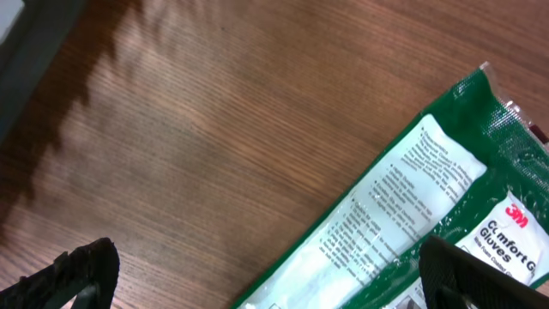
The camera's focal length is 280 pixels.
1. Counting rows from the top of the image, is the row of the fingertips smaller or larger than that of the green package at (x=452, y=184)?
Larger.
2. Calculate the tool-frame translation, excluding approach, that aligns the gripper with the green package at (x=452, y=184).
11.5 centimetres to the right, then 2.3 centimetres down.
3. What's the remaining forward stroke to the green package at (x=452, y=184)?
Around 8.1 centimetres.
